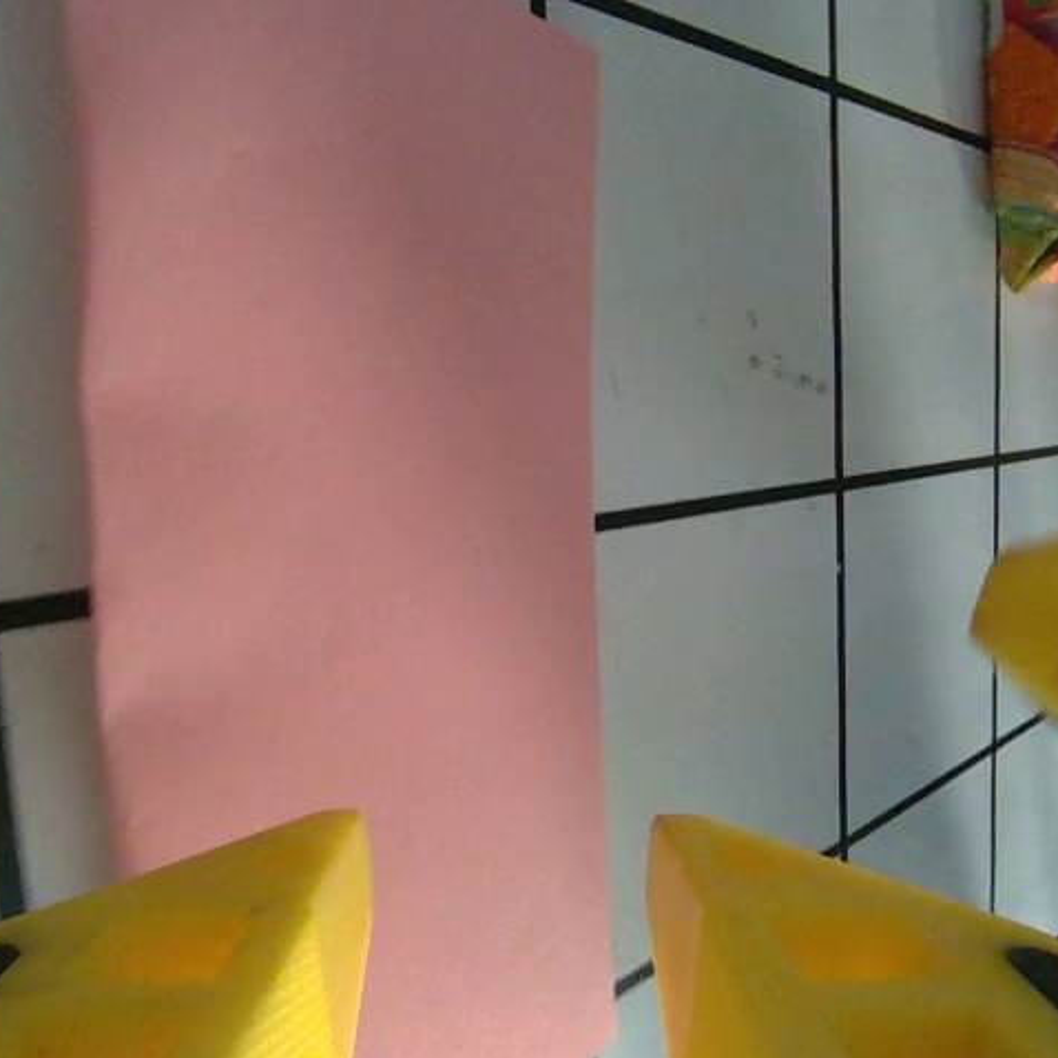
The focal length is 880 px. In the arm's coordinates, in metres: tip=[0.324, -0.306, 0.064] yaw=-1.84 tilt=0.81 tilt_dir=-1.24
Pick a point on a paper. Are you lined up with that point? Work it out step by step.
Paper: pixel (344, 189)
Where the gripper would land if lowered vertically: (279, 749)
Offset right in the picture ≈ 0.010 m
Offset up in the picture ≈ 0.087 m
Picture right, in the arm's axes = (cos(yaw), sin(yaw)) = (cos(-1.84), sin(-1.84)) = (-0.266, -0.964)
Picture up, in the arm's axes = (-sin(yaw), cos(yaw)) = (0.964, -0.266)
Move = offset right × picture right + offset up × picture up = 0.010 × (-0.266, -0.964) + 0.087 × (0.964, -0.266) = (0.081, -0.033) m
Goal = tip + move = (0.324, -0.306) + (0.081, -0.033) = (0.405, -0.339) m
Length of the move = √(0.081² + (-0.033)²) = 0.087 m
Lined up (within 0.02 m)? 0.087 ≥ 0.02, so no
